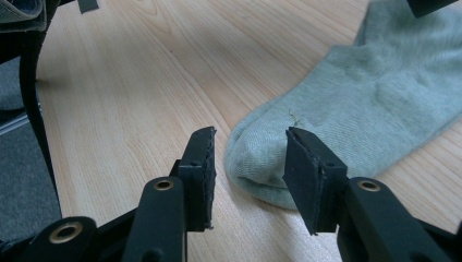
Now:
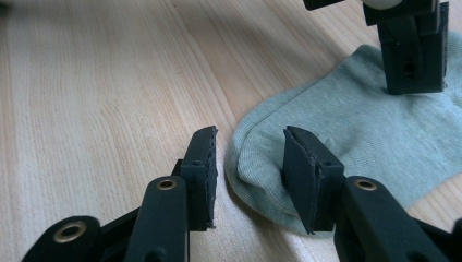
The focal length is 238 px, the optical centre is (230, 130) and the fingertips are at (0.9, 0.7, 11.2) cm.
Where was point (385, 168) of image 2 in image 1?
[356, 142]
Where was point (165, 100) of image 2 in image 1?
[174, 127]
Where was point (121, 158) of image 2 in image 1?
[148, 177]
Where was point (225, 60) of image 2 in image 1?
[216, 86]
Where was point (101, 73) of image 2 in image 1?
[123, 116]
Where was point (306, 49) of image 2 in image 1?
[282, 63]
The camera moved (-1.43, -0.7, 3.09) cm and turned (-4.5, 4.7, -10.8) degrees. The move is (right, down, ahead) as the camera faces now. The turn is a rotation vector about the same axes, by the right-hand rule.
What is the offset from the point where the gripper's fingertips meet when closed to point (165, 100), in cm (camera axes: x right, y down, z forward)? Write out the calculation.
Match in image 1: (174, 127)
Lens distortion: small
Without the rotation = (174, 127) rotated by (4.5, -4.7, 10.8) degrees = (156, 95)
Shift in x = 156 - 165 = -9 px, too small to triangulate
Estimated depth: about 13.4 cm
Right of the camera = (x - centre x) * depth / focal length = (165 - 230) * 13.4 / 238 = -3.7 cm
Down from the camera = (y - centre y) * depth / focal length = (100 - 130) * 13.4 / 238 = -1.7 cm
From the fingertips = (right, down, depth) - fingertips = (-3.7, -1.7, 13.4) - (0.9, 0.7, 11.2) = (-4.6, -2.4, 2.2) cm
Between the fingers? no
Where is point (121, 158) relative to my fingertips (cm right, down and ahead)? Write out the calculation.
Match in image 1: (148, 177)
Lens distortion: small
Without the rotation = (148, 177) rotated by (4.5, -4.7, 10.8) degrees = (121, 141)
Shift in y = 141 - 158 = -17 px
Pixels from centre = 141 - 130 = 11 px
Depth = (focal length * move down - pixels from centre * move ahead) / shift = (238 * (-0.7) - 11 * 3.09) / (-17) = (-166.6 - 33.99) / (-17) = -200.59 / (-17) = 11.8 cm
Right of the camera = (x - centre x) * depth / focal length = (121 - 230) * 11.8 / 238 = -5.4 cm
Down from the camera = (y - centre y) * depth / focal length = (158 - 130) * 11.8 / 238 = 1.4 cm
From the fingertips = (right, down, depth) - fingertips = (-5.4, 1.4, 11.8) - (0.9, 0.7, 11.2) = (-6.3, 0.7, 0.6) cm
Between the fingers? no
